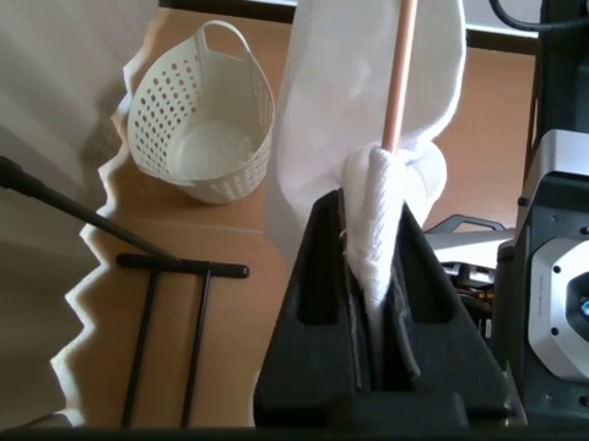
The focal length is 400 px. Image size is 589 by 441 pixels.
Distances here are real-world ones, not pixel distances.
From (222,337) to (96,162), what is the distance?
64.8 cm

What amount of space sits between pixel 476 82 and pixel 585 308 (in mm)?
1232

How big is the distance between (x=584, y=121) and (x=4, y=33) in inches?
39.81

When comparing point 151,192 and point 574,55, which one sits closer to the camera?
point 574,55

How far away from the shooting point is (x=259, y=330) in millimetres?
1203

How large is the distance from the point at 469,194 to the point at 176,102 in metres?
0.981

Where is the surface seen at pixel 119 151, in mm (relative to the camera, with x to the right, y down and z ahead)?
(-579, -231, 1375)

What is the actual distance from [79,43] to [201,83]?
0.322 meters

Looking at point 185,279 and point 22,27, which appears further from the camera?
point 185,279

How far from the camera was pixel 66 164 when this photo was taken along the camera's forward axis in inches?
42.91

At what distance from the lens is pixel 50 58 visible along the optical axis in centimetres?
97.8

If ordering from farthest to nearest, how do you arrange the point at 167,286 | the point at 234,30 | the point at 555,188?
the point at 167,286, the point at 234,30, the point at 555,188

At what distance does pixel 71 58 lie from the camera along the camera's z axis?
105.3 cm

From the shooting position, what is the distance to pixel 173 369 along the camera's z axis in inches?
47.21

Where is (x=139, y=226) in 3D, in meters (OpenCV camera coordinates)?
(-0.492, 0.017, 1.314)

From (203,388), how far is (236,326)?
19.6 cm

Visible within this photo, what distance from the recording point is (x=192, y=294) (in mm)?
1250

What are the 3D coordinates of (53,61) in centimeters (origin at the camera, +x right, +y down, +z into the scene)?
(-56.6, -37.5, 98.4)

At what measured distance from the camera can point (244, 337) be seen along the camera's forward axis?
1.201 meters

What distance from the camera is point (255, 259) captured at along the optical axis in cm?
125.9

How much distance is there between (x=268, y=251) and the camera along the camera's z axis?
1.264m

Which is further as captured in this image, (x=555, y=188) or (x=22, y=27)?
(x=22, y=27)

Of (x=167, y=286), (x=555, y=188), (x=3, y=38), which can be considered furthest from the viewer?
(x=167, y=286)
